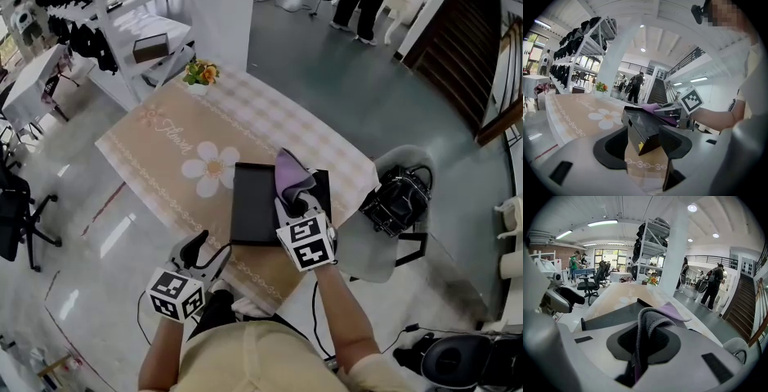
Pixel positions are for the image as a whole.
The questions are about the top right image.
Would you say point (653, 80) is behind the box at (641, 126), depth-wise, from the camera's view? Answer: yes
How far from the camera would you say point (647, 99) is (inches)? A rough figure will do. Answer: Depth: 112 in.
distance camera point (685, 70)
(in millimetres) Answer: I'd say 2592 mm.
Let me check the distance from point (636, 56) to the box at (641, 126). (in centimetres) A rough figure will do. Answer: Straight line: 704 cm.
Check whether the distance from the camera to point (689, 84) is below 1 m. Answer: no
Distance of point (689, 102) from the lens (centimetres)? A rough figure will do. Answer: Its depth is about 15 cm.
